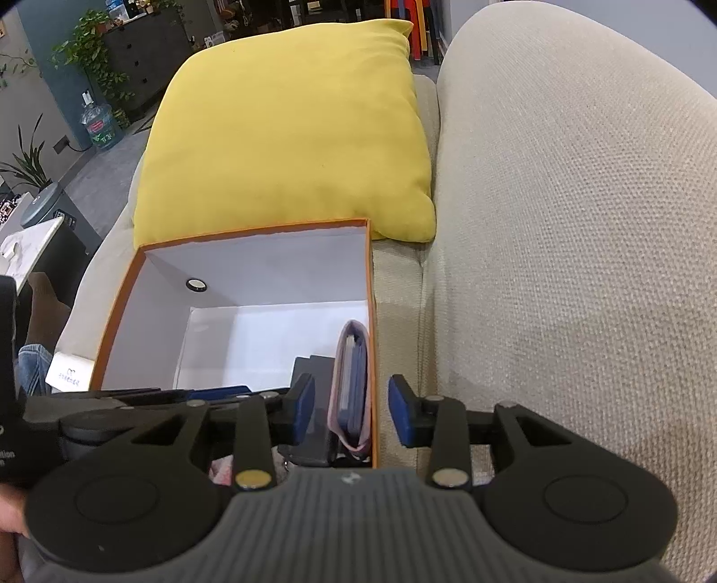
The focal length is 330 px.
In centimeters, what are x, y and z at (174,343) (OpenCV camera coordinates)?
(-18.8, 4.1, 30.5)

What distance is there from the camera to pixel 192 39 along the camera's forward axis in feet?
7.59

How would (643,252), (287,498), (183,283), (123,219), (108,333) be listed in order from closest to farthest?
1. (287,498)
2. (643,252)
3. (108,333)
4. (183,283)
5. (123,219)

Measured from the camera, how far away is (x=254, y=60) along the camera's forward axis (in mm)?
359

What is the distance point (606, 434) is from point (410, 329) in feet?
0.78

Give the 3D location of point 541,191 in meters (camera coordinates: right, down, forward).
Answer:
(0.099, -0.060, 0.154)

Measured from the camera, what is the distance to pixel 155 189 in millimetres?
379

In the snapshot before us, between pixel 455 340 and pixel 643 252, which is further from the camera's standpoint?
pixel 455 340

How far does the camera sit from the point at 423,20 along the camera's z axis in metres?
1.40

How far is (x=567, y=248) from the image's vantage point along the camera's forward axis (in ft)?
0.43

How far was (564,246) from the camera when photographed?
0.431 ft

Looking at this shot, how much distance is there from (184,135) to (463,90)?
1.162 feet

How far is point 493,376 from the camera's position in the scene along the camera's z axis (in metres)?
0.17

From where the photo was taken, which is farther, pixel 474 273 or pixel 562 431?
pixel 474 273

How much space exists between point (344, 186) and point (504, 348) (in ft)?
0.78

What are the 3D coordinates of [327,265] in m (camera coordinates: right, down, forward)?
(-0.025, -0.032, 0.284)

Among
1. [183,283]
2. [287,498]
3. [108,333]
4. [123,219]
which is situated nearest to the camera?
[287,498]

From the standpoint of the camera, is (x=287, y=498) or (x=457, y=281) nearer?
(x=287, y=498)

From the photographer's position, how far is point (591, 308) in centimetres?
11.0

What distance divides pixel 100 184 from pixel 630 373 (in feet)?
7.79

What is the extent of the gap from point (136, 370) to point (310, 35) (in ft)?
1.54

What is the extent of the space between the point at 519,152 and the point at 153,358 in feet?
1.11

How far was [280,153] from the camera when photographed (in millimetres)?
337
